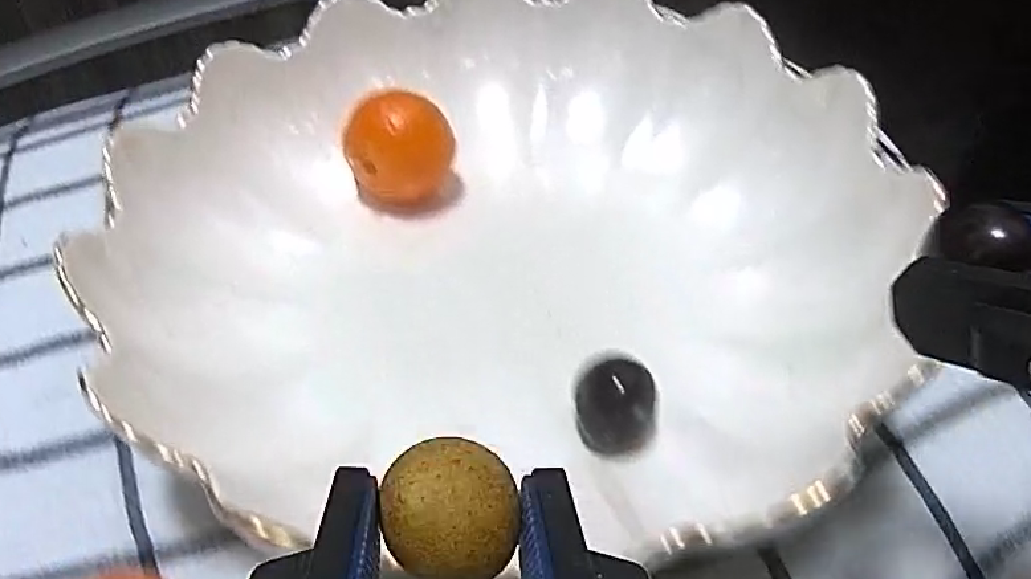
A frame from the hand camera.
Operator: Would the yellow fruit located at (445, 498) take up more room on the table than the orange located at (402, 146)?
Robot: no
Operator: On a mirror-reversed display of this view, which side of the dark round fruit located at (615, 391) would the orange located at (402, 146) show up on, right or left?
Robot: right
Operator: When painting this scene from back to front, would the dark round fruit located at (615, 391) be painted before the yellow fruit located at (445, 498)?
Robot: yes
Operator: If a short strip of tape had to go all the way around its width, which is it more likely to reach around, the orange located at (402, 146) or the yellow fruit located at (445, 498)?
Robot: the yellow fruit
Operator: Moving the dark round fruit located at (615, 391) only sideways to close the gap with the orange located at (402, 146), does it go right or left?
Robot: left
